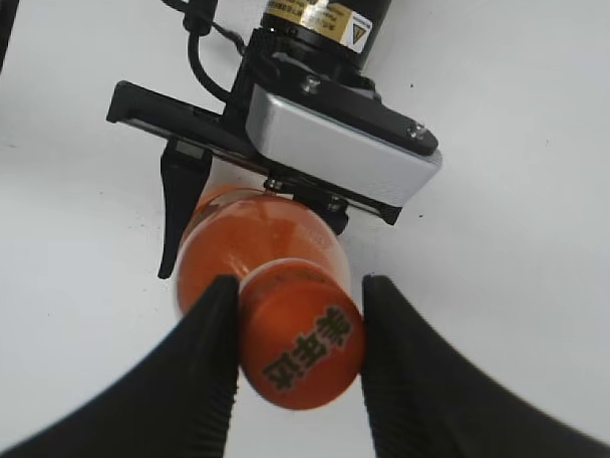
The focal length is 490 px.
Question: Need depth of the orange-red cap at pixel (304, 349) from the camera. (in centimetres)
Answer: About 10.4 cm

Question: What's the distance to the spot at pixel (35, 283) from the camera position? (in centimetres)
Answer: About 32.5 cm

Question: Note to self: check how much farther the spot at pixel (561, 44) is from the camera than the spot at pixel (170, 204). (in centimetres)
Answer: About 13.4 cm

Question: How far from the camera would you say the spot at pixel (125, 203) is? (in centimetres)
Answer: About 33.2 cm

